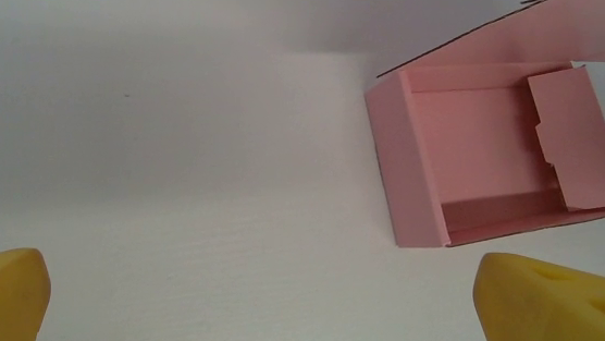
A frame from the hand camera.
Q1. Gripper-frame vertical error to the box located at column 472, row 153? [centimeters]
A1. Down 8.4 centimeters.

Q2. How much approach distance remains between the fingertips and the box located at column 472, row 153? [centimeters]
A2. About 18.9 centimeters.

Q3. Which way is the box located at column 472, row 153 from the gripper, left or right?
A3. Right.

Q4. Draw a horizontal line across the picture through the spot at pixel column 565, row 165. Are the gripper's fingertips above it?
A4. No.

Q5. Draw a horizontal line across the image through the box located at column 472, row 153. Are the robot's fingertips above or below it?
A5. Below.

